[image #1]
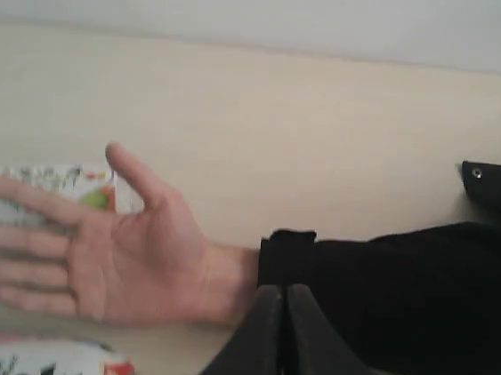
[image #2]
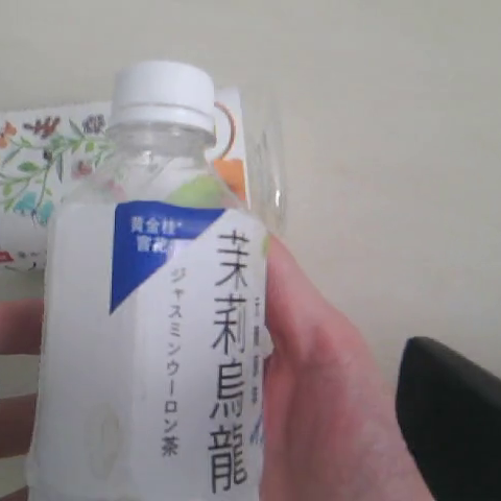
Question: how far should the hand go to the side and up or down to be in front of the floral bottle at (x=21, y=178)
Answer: 6.6 cm left; 2.4 cm up

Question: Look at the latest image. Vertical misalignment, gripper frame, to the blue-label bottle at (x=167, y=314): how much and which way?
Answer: 2.0 cm up

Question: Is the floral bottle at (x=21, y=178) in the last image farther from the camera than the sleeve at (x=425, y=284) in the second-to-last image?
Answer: nope

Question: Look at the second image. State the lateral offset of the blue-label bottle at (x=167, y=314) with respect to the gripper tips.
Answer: 0.7 cm left

